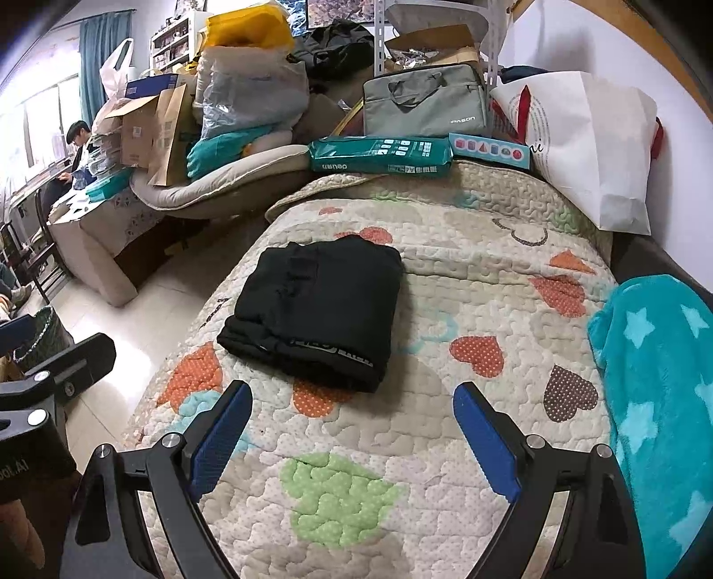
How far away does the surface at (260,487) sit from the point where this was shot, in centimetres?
I'd estimate 18.1 centimetres.
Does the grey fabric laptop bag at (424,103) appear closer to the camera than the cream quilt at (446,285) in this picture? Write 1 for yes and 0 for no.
0
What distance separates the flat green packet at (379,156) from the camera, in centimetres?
It's roughly 52.4 centimetres from the lens.
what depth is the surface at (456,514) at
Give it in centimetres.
Its depth is about 15.9 centimetres.
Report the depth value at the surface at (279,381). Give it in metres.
Around 0.259 metres.
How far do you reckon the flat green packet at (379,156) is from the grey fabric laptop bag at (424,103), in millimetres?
Close to 322 millimetres.
